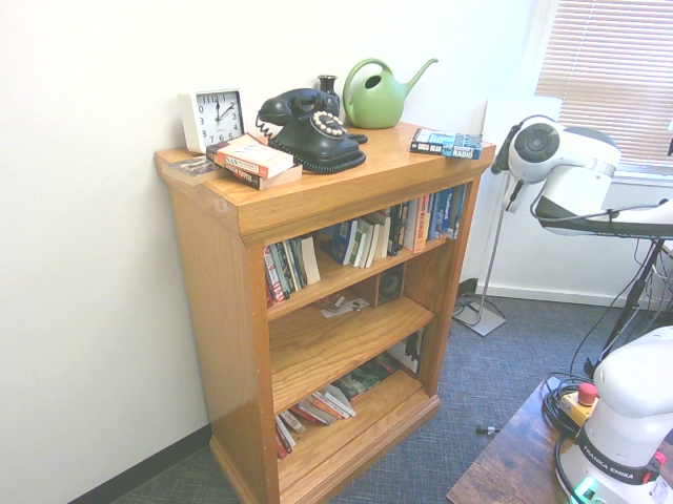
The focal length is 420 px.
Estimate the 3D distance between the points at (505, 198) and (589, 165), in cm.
20.3
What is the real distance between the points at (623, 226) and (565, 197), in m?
0.101
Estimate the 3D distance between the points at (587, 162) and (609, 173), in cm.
4.4
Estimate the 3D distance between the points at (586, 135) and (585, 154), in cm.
3.6
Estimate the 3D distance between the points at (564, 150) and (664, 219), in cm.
17.8
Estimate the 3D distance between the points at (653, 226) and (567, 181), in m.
0.150
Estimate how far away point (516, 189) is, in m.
0.854
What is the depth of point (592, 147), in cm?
68.7
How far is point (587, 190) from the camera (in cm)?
69.6
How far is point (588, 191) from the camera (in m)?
0.696
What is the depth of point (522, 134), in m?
0.708
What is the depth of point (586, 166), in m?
0.693
